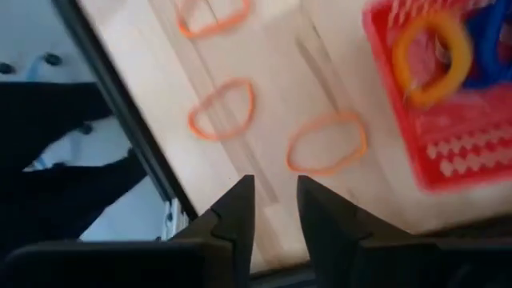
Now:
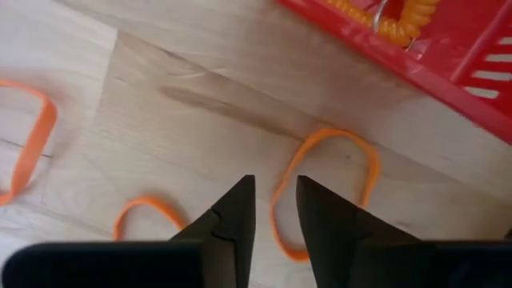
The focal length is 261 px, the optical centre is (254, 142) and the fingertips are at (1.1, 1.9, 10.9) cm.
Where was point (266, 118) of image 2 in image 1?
[333, 95]
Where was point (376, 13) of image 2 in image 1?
[414, 79]
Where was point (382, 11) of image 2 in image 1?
[421, 83]
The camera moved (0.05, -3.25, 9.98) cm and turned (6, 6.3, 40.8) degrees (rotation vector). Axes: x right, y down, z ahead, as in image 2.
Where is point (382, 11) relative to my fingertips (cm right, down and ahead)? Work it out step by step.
Same point in image 1: (421, 83)
Lens distortion: small
With the camera's turn undone = (421, 83) rotated by (-6, -6.3, -40.8) degrees = (318, 34)
Parallax in x = 318 − 382 = -64 px
Pixels from centre = 318 − 254 = 64 px
Depth = (focal length × move right − pixels from centre × move ahead) / parallax = (261 × 0.05 − 64 × 9.98) / (-64) = (13.05 − 638.72) / (-64) = -625.67 / (-64) = 9.8 cm
Right of the camera = (x − centre x) × depth / focal length = (382 − 254) × 9.8 / 261 = 4.8 cm
Down from the camera = (y − centre y) × depth / focal length = (11 − 142) × 9.8 / 261 = -4.9 cm
From the fingertips = (right, down, depth) − fingertips = (4.8, -4.9, 9.8) − (1.1, 1.9, 10.9) = (3.7, -6.8, -1.1) cm
If I closed now, would that point be between the fingertips? no
